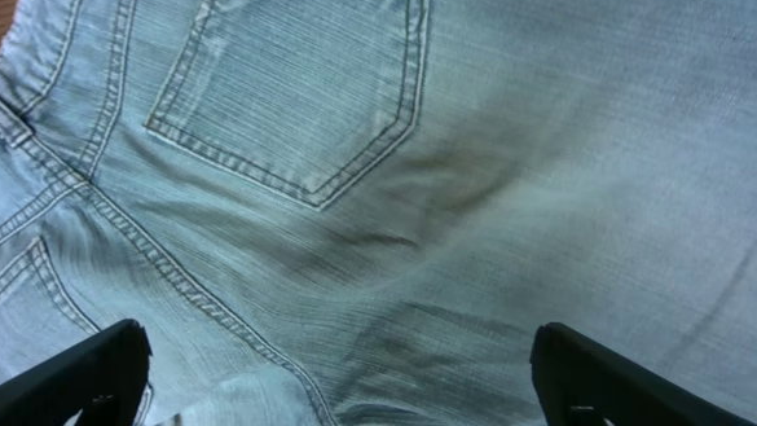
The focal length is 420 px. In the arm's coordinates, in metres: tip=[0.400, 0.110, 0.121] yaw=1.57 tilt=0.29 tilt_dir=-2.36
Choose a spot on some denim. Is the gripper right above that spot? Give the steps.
Denim: at (344, 165)
Going straight down, the gripper lands at: (392, 205)
Error right in the image ≈ -0.025 m
Error up in the image ≈ 0.020 m
Image right, in the arm's axes = (cos(yaw), sin(yaw)) = (cos(1.57), sin(1.57)) = (0.001, 1.000)
Image up, in the arm's axes = (-sin(yaw), cos(yaw)) = (-1.000, 0.001)
Move = error right × image right + error up × image up = -0.025 × (0.001, 1.000) + 0.020 × (-1.000, 0.001) = (-0.020, -0.025) m
Goal = tip + move = (0.400, 0.110) + (-0.020, -0.025) = (0.380, 0.085) m
Length of the move = √((-0.020)² + (-0.025)²) = 0.032 m
Lined up (within 0.02 m)? 0.032 ≥ 0.02, so no
